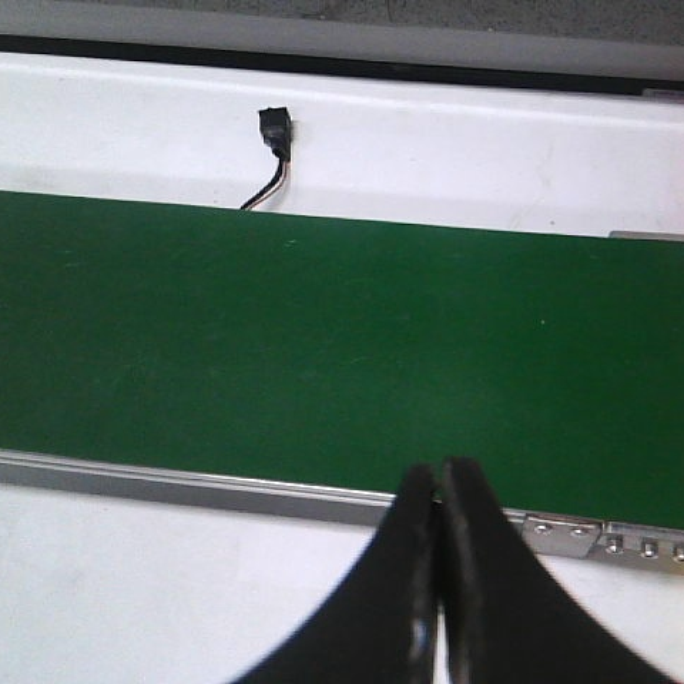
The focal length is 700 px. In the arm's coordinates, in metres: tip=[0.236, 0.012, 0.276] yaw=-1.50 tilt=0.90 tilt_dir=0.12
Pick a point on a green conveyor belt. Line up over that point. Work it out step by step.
Green conveyor belt: at (335, 352)
Spot straight below the gripper: (487, 653)
Gap right in the image ≈ -0.068 m
Gap up in the image ≈ 0.136 m
Image right, in the arm's axes = (cos(yaw), sin(yaw)) = (cos(-1.50), sin(-1.50)) = (0.071, -0.997)
Image up, in the arm's axes = (-sin(yaw), cos(yaw)) = (0.997, 0.071)
Move = gap right × image right + gap up × image up = -0.068 × (0.071, -0.997) + 0.136 × (0.997, 0.071) = (0.131, 0.077) m
Goal = tip + move = (0.236, 0.012) + (0.131, 0.077) = (0.367, 0.089) m
Length of the move = √(0.131² + 0.077²) = 0.152 m
Lined up before the move (within 0.02 m)? 0.152 ≥ 0.02, so no
